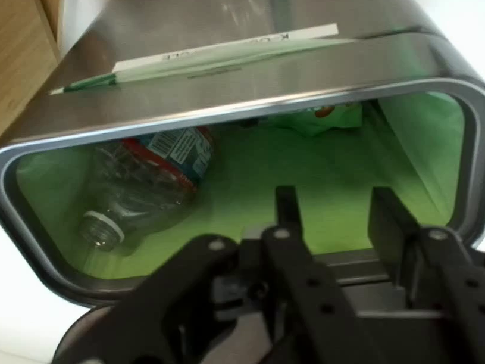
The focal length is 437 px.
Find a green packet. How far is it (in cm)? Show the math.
Position in the image: (323, 120)
Edge pixels: (280, 127), (362, 112)
Apparent size = sqrt((362 - 280)^2 + (127 - 112)^2) = 83 px
Actual size ≈ 6.5 cm
Depth = focal length * actual size / apparent size = 437 * 6.5 / 83 = 34.2 cm
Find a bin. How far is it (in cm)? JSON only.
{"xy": [285, 77], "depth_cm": 18.9}
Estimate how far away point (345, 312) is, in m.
0.09
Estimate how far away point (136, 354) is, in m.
0.08
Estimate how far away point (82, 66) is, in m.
0.24
